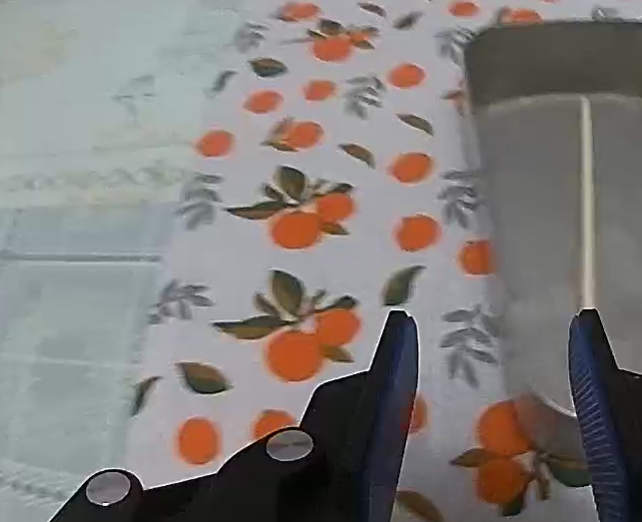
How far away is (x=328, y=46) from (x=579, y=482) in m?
0.296

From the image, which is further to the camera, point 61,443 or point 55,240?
point 55,240

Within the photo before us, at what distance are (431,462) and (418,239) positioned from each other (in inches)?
4.26

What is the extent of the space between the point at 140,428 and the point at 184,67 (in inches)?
9.90

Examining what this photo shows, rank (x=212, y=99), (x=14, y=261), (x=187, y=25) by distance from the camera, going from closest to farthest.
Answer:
(x=14, y=261) → (x=212, y=99) → (x=187, y=25)

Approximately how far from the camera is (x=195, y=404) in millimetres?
266

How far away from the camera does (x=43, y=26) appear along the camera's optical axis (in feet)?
1.609

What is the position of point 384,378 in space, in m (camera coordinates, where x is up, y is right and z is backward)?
(-0.020, 0.010, -0.105)

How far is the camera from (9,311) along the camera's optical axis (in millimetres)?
321

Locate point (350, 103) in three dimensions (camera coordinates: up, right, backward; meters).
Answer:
(0.091, 0.016, -0.351)

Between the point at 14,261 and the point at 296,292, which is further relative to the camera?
the point at 14,261

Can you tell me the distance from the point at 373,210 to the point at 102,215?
0.531 ft

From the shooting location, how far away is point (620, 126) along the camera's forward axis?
302 mm

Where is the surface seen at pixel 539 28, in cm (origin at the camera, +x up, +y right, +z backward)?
(12.0, 11.0, -28.6)

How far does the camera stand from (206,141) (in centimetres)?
35.4

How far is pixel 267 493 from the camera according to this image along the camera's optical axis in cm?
7.9

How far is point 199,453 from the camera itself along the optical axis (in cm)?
25.3

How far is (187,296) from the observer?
297 mm

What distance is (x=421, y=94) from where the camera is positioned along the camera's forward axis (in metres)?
0.345

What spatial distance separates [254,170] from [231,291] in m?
0.076

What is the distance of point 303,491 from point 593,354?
0.179ft

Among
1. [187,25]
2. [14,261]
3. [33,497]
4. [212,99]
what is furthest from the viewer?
[187,25]

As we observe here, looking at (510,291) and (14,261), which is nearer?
(510,291)
